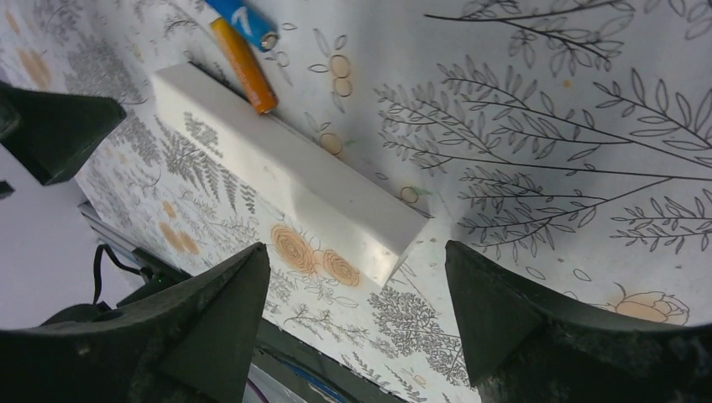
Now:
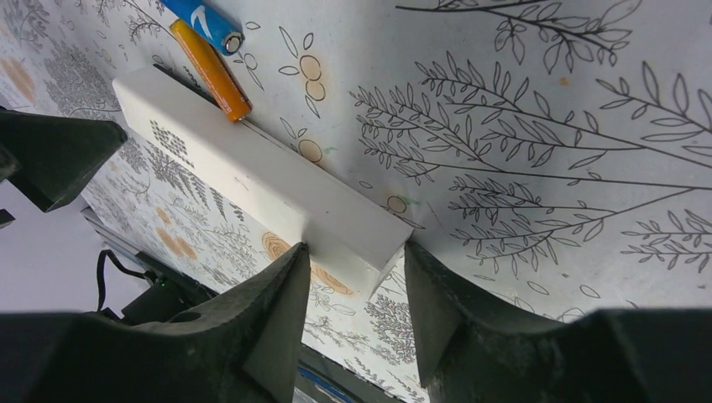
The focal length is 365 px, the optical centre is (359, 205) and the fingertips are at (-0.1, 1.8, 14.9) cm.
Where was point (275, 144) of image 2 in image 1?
[299, 137]
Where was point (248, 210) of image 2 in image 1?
[273, 199]
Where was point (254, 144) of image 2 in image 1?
[281, 136]
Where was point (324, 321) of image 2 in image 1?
[325, 316]
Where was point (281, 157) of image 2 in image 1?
[305, 149]
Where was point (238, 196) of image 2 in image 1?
[266, 185]
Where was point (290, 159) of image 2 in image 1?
[313, 151]
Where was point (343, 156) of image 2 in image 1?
[363, 149]
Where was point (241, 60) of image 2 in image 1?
[273, 58]
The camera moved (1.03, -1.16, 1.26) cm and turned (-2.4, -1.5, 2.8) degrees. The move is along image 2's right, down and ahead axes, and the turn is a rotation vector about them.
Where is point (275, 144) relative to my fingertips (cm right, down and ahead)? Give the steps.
Same point in image 1: (299, 137)
Lens distortion: small
With the camera's turn undone = (299, 137) rotated by (2.4, 1.5, -2.8) degrees = (305, 124)
Parallax in x = 305 - 275 = 30 px
Pixels from centre = 305 - 359 = -54 px
Depth = (focal length * move right - pixels from centre * move ahead) / parallax = (365 * 1.03 - (-54) * 1.26) / 30 = (375.95 - (-68.04)) / 30 = 443.99 / 30 = 14.8 cm
Right of the camera = (x - centre x) * depth / focal length = (275 - 359) * 14.8 / 365 = -3.4 cm
Down from the camera = (y - centre y) * depth / focal length = (144 - 205) * 14.8 / 365 = -2.5 cm
From the fingertips = (right, down, depth) - fingertips = (-3.4, -2.5, 14.8) - (-0.1, 1.8, 14.9) = (-3.3, -4.3, -0.1) cm
Between the fingers? no
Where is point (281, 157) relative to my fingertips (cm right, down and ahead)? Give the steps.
Same point in image 1: (305, 149)
Lens distortion: small
With the camera's turn undone = (305, 149) rotated by (2.4, 1.5, -2.8) degrees = (311, 136)
Parallax in x = 311 - 281 = 30 px
Pixels from centre = 311 - 359 = -48 px
Depth = (focal length * move right - pixels from centre * move ahead) / parallax = (365 * 1.03 - (-48) * 1.26) / 30 = (375.95 - (-60.48)) / 30 = 436.43 / 30 = 14.5 cm
Right of the camera = (x - centre x) * depth / focal length = (281 - 359) * 14.5 / 365 = -3.1 cm
Down from the camera = (y - centre y) * depth / focal length = (157 - 205) * 14.5 / 365 = -1.9 cm
From the fingertips = (right, down, depth) - fingertips = (-3.1, -1.9, 14.5) - (-0.1, 1.8, 14.9) = (-3.0, -3.7, -0.4) cm
Between the fingers? no
